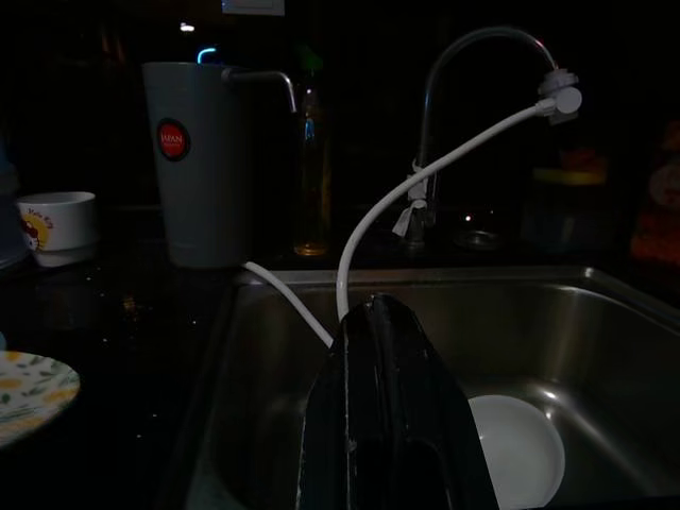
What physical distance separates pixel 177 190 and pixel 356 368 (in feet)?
1.569

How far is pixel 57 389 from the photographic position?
0.954 ft

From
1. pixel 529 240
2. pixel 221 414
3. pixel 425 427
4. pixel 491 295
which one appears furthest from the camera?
pixel 529 240

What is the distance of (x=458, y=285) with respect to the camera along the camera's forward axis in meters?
0.592

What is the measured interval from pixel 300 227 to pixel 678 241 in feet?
1.684

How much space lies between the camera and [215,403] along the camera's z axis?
0.345m

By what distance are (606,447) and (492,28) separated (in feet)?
1.756

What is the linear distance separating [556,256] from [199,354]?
53.7 cm

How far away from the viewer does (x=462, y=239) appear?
66.3 centimetres

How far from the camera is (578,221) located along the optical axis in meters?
0.645

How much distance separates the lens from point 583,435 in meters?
0.568

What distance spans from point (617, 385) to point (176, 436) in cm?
54.0

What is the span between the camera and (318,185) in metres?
0.575

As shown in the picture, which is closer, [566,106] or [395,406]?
[395,406]

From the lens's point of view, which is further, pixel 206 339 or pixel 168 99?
pixel 168 99

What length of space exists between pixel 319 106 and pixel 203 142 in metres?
0.153

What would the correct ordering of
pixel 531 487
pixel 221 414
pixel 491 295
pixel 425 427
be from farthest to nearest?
pixel 491 295, pixel 531 487, pixel 221 414, pixel 425 427

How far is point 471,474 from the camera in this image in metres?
0.063

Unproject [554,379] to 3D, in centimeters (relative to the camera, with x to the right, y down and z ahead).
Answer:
(30.8, 18.7, 61.7)

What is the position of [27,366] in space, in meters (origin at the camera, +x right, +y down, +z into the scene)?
(-0.222, 0.083, 0.307)

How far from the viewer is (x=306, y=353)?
57.2 centimetres

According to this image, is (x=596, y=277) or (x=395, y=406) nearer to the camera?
(x=395, y=406)

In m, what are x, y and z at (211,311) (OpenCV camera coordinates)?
(-0.130, 0.064, 0.441)
